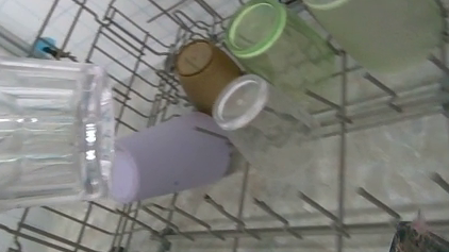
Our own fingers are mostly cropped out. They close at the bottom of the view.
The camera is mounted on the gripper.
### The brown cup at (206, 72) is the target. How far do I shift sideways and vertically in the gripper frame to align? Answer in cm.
right 2.4 cm, down 10.1 cm

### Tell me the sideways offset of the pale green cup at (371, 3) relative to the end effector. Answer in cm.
right 13.3 cm

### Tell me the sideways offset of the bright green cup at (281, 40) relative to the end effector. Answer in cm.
right 8.6 cm

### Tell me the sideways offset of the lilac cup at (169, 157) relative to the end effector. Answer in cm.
left 1.4 cm

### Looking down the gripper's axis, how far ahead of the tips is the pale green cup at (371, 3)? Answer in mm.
224 mm

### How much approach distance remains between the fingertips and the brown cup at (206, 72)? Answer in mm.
338 mm

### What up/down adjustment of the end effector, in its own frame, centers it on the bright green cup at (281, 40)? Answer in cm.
down 4.7 cm

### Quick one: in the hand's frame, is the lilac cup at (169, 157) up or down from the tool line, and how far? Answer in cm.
down 16.4 cm

